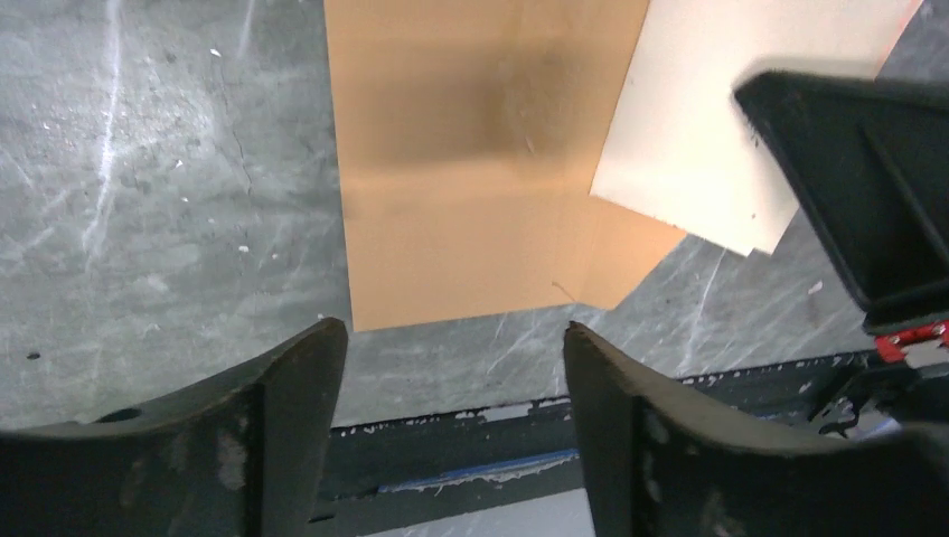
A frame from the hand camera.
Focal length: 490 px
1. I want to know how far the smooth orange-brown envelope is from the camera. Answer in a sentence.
It's roughly 16.3 cm from the lens.
